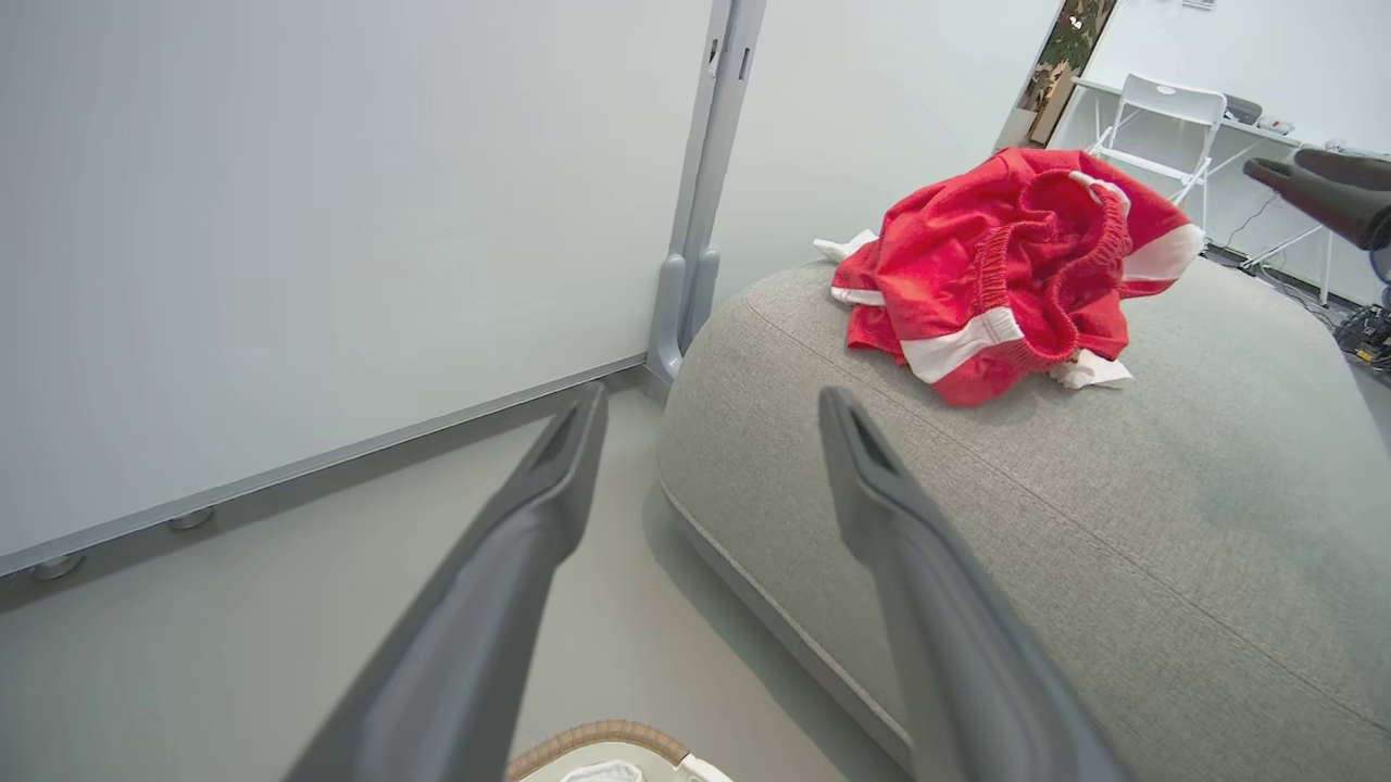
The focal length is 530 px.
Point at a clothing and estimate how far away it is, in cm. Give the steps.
Pixel: (1002, 267)
Edge pixels: (908, 195), (1117, 357)
Span in pixels = √((1117 − 908)² + (357 − 195)²) = 264 px
Real span ≈ 17.5 cm
Depth = focal length × real span / span in pixels = 530 × 17.5 / 264 = 35.1 cm
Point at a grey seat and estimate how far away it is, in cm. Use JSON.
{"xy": [1166, 506], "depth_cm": 30.1}
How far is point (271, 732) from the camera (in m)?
0.389
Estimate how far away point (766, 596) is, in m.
0.457
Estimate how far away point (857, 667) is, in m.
0.397
